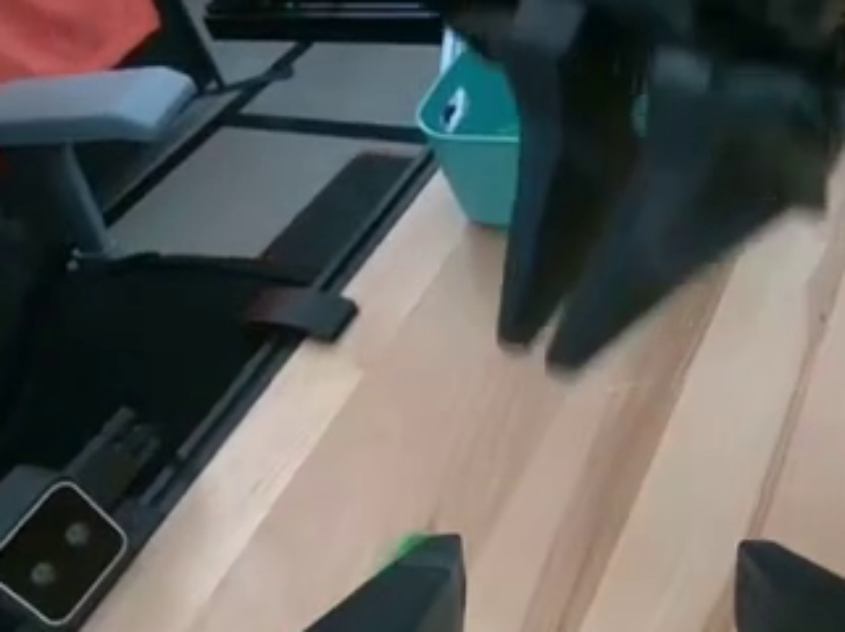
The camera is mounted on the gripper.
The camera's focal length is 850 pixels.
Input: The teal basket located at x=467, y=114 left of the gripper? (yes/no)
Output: yes
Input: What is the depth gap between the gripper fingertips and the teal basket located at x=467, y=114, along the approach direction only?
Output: 38.1 cm
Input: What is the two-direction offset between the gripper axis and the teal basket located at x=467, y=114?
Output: 4.2 cm left and 5.2 cm up
